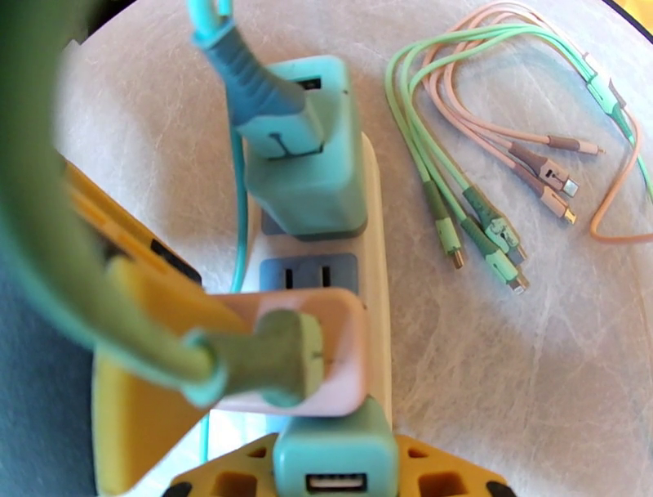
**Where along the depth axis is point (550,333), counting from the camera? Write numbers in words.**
Five inches

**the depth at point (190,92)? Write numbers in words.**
Seven inches

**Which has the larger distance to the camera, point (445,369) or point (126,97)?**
Point (126,97)

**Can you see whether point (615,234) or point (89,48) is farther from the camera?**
Point (89,48)

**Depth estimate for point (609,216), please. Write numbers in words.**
Five inches

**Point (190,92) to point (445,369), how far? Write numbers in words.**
Eight inches

